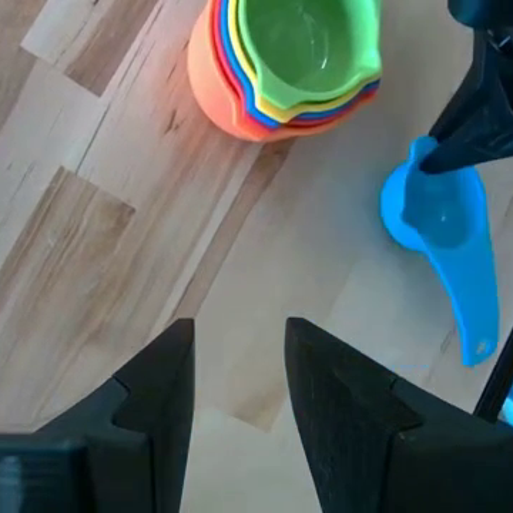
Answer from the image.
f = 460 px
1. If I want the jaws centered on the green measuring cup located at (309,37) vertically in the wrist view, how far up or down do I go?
The green measuring cup located at (309,37) is 8.1cm up.
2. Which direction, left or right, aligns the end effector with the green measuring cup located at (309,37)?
The answer is right.
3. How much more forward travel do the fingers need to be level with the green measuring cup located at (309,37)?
Something like 14.8cm.
